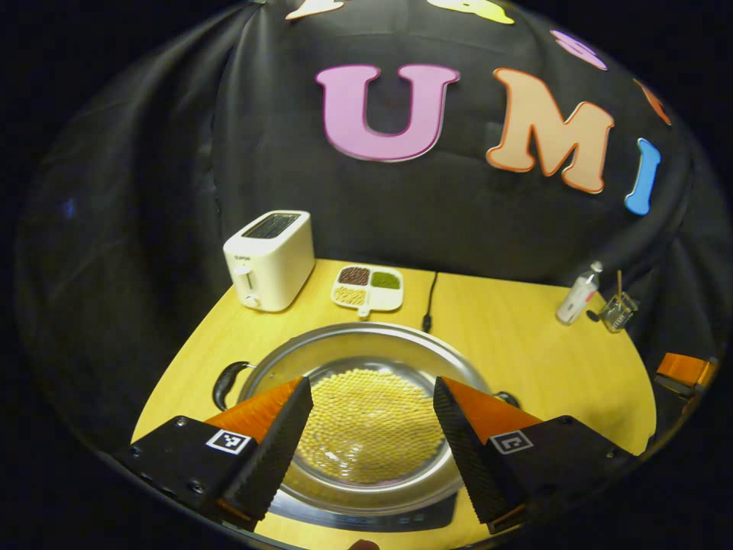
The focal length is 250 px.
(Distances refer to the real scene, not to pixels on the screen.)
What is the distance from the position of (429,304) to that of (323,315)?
231 mm

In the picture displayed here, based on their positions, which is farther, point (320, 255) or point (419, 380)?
point (320, 255)

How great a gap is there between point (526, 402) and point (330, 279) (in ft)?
1.723

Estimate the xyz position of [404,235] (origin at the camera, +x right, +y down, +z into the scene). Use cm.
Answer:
(9.3, -11.1, 59.3)

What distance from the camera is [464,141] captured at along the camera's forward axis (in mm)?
407

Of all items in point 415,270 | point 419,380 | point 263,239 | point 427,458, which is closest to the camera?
point 427,458

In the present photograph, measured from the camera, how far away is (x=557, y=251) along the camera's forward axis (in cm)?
47.8

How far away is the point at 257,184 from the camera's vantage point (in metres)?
0.553

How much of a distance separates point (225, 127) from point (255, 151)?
0.507 feet

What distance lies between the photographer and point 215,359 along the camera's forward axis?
0.365 meters

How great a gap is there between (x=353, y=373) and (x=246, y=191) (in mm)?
579

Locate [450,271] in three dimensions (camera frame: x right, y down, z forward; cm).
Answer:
(22.2, -1.1, 62.1)

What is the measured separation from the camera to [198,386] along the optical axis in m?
0.305

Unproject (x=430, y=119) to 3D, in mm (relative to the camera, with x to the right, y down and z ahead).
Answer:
(128, -364, 393)

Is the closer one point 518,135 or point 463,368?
point 463,368

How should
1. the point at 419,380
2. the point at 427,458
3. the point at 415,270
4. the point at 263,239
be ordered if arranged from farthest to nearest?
the point at 415,270 → the point at 263,239 → the point at 419,380 → the point at 427,458

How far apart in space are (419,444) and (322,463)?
0.384ft

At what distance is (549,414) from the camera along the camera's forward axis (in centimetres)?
25.1

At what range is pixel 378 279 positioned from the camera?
59.2 cm

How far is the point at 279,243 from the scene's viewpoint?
445 millimetres

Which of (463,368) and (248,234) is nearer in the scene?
(463,368)

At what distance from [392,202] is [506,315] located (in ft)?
1.334

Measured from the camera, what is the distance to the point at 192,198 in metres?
0.623
